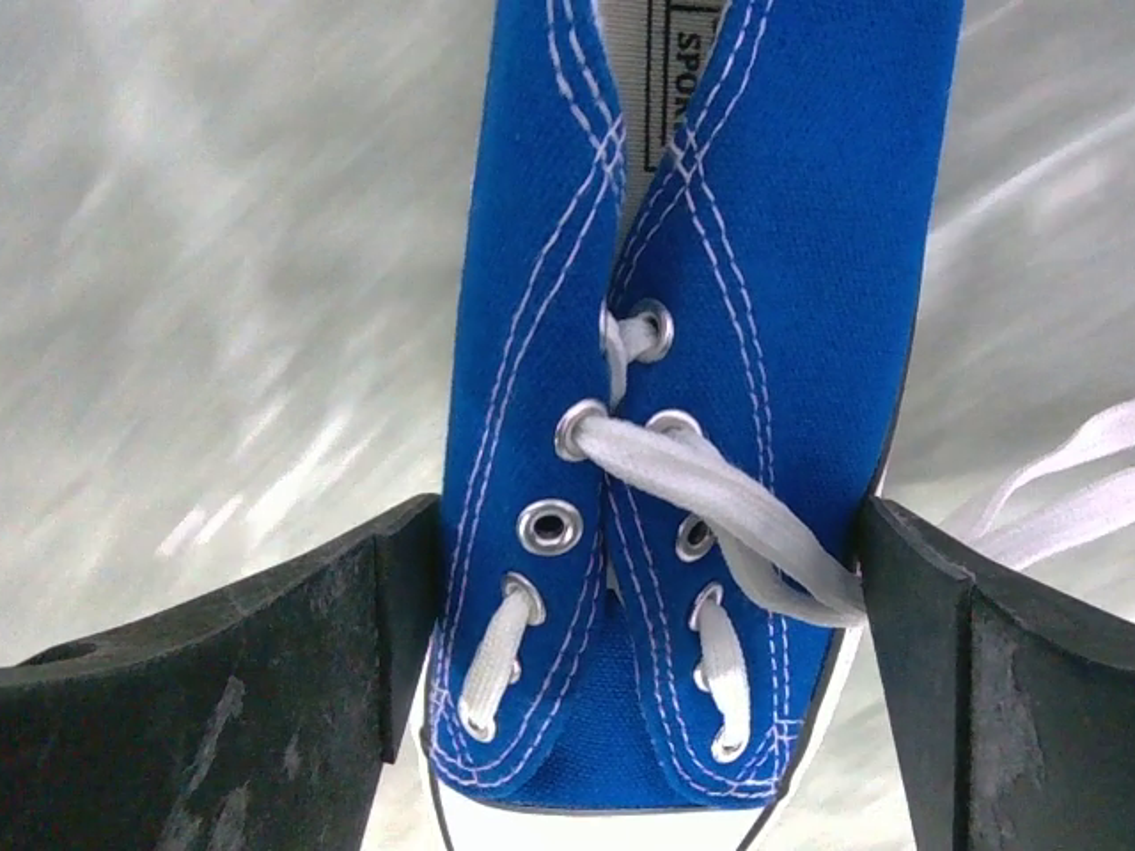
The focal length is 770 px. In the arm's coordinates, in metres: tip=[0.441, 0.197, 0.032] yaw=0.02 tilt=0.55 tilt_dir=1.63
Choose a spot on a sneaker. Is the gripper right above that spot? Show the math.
Sneaker: at (697, 266)
Spot straight below the gripper: (652, 518)
Gap right in the picture ≈ 0.009 m
Gap up in the picture ≈ 0.050 m
Picture right, in the arm's axes = (cos(yaw), sin(yaw)) = (cos(0.02), sin(0.02)) = (1.000, 0.020)
Picture up, in the arm's axes = (-sin(yaw), cos(yaw)) = (-0.020, 1.000)
Move = gap right · picture right + gap up · picture up = 0.009 · (1.000, 0.020) + 0.050 · (-0.020, 1.000) = (0.008, 0.050) m
Goal = tip + move = (0.441, 0.197) + (0.008, 0.050) = (0.449, 0.247) m
Distance to move = √(0.008² + 0.050²) = 0.051 m
Lined up (within 0.02 m)? 0.051 ≥ 0.02, so no
